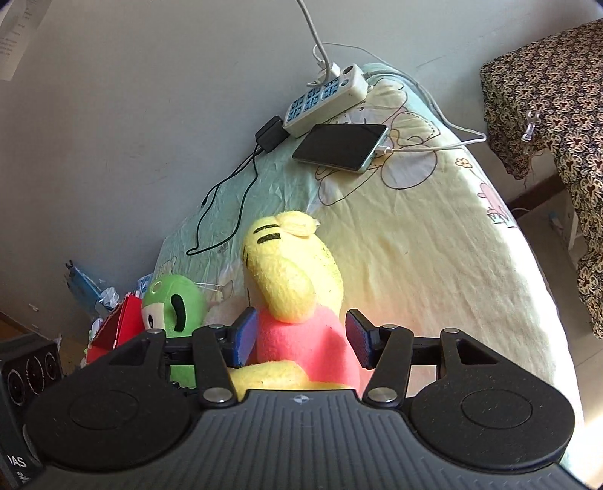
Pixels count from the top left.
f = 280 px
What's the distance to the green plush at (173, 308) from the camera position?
About 24.5 centimeters.

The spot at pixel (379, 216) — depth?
About 26.5 centimeters.

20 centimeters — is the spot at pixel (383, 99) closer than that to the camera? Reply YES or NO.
NO.

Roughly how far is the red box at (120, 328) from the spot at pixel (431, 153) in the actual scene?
About 40.9 centimeters.

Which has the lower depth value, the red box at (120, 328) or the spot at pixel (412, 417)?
The spot at pixel (412, 417).

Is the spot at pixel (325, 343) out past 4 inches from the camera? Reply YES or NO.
YES.

